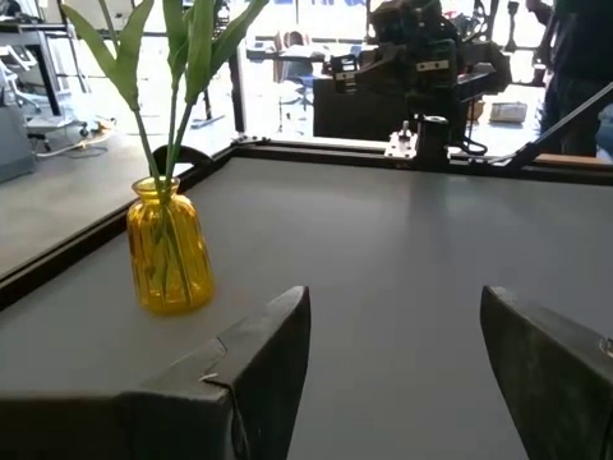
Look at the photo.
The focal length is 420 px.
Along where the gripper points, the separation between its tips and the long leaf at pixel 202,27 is 0.20 m.
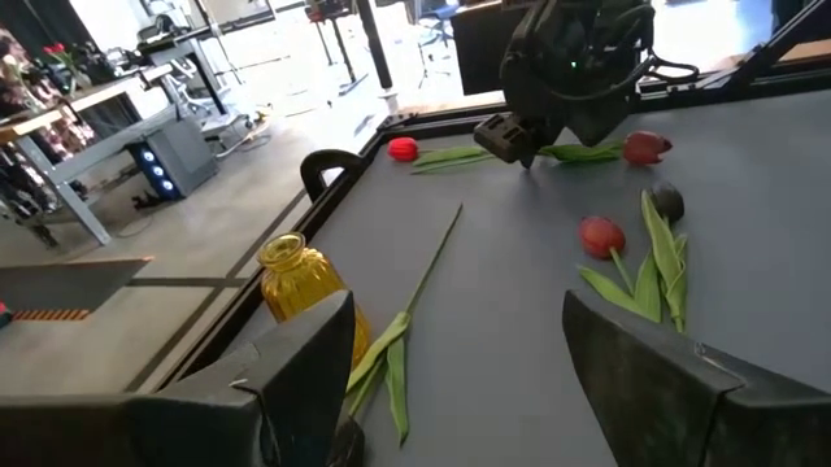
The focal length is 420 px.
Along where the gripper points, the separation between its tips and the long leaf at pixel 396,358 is 0.17 m.
